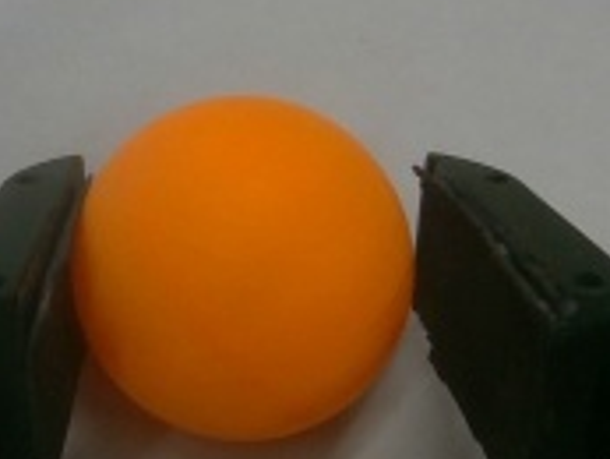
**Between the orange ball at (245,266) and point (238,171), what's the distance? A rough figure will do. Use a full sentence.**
Between the orange ball at (245,266) and point (238,171), the distance is 1 centimetre.

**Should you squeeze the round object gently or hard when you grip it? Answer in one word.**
Gently

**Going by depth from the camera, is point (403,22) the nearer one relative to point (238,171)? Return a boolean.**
False

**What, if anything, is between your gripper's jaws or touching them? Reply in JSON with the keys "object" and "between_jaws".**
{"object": "orange ball", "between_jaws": true}

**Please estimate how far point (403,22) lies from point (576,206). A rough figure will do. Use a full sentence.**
The real-world distance between point (403,22) and point (576,206) is approximately 5 centimetres.

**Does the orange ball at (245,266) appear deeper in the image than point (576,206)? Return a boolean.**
False

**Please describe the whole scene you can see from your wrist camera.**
A smooth, plain orange ball sits between the two dark jaws of my gripper, one on each side. Behind it is a plain pale grey surface, with nothing else in view.

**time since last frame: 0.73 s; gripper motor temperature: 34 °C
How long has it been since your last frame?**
0.73 seconds

